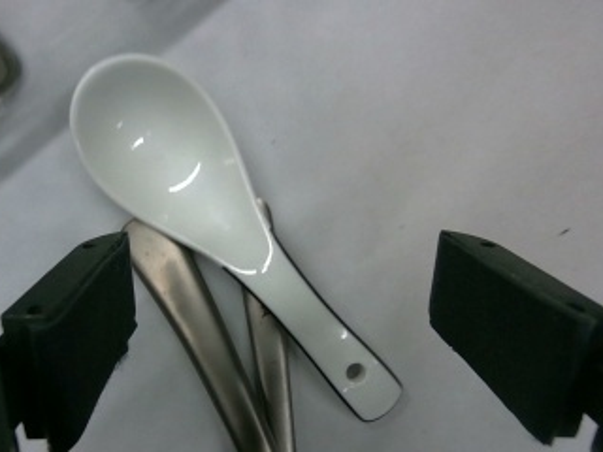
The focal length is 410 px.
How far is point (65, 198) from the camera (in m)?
0.136
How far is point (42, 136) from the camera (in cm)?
13.8
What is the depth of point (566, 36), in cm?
14.0
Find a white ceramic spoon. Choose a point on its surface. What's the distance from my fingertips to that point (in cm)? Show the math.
Where the fingertips would meet: pixel (285, 253), depth ≈ 11.4 cm
White ceramic spoon: pixel (155, 140), depth ≈ 12.5 cm
Forward = object depth - fingertip depth = 12.5 - 11.4 = 1.1 cm
Right of the fingertips ≈ -3.9 cm
Down from the fingertips ≈ -3.4 cm
Straight-line distance = sqrt(forward^2 + right^2 + down^2) = sqrt(1.1^2 + (-3.9)^2 + (-3.4)^2) = 5.3 cm
